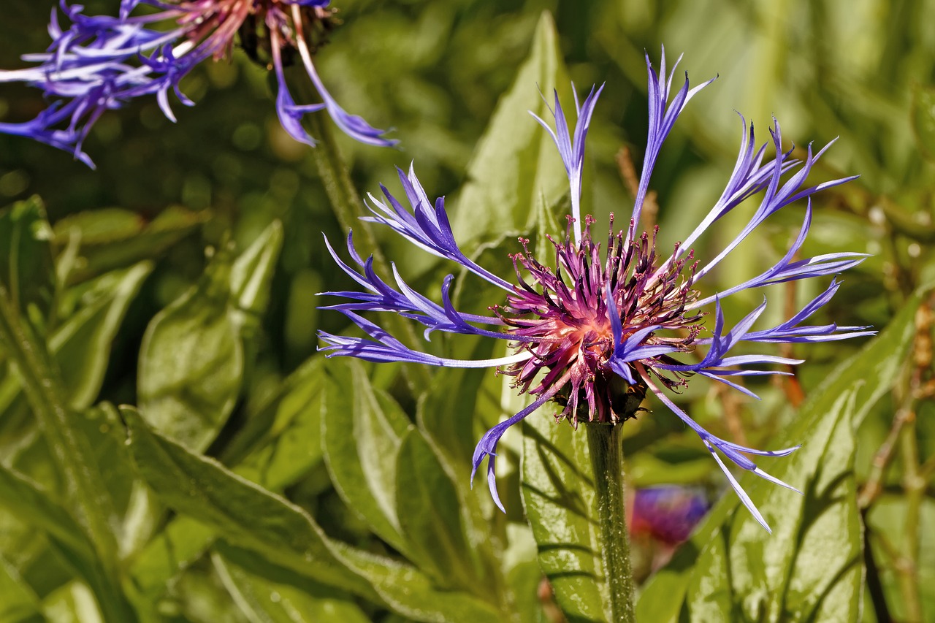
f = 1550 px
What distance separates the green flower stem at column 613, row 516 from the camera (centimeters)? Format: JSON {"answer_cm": 16.5}
